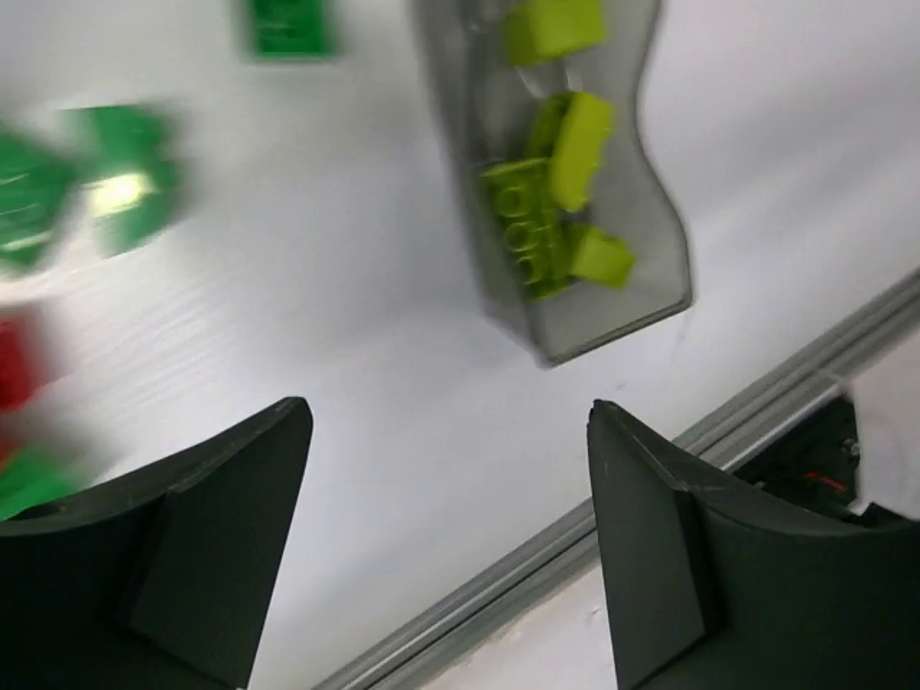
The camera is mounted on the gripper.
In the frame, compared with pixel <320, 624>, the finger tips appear higher.
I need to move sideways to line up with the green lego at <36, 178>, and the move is 139 mm left.
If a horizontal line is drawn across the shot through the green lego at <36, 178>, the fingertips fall below it.
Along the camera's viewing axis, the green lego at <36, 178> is 190 mm out.
